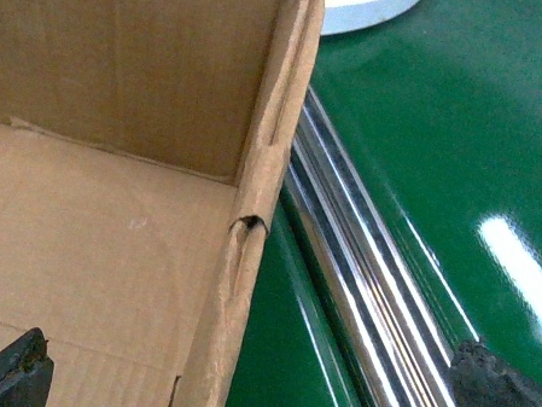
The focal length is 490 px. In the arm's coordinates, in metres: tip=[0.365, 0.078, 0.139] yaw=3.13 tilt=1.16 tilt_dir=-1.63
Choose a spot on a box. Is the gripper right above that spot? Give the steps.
Box: pixel (59, 117)
Going straight down, the gripper lands at: (241, 363)
Gap right in the image ≈ -0.101 m
Gap up in the image ≈ 0.228 m
Image right, in the arm's axes = (cos(yaw), sin(yaw)) = (cos(3.13), sin(3.13)) = (-1.000, 0.012)
Image up, in the arm's axes = (-sin(yaw), cos(yaw)) = (-0.012, -1.000)
Move = gap right × image right + gap up × image up = -0.101 × (-1.000, 0.012) + 0.228 × (-0.012, -1.000) = (0.098, -0.229) m
Target = tip + move = (0.365, 0.078) + (0.098, -0.229) = (0.463, -0.151) m
Distance to move = √(0.098² + (-0.229)²) = 0.249 m
Lined up (within 0.02 m)? 0.249 ≥ 0.02, so no
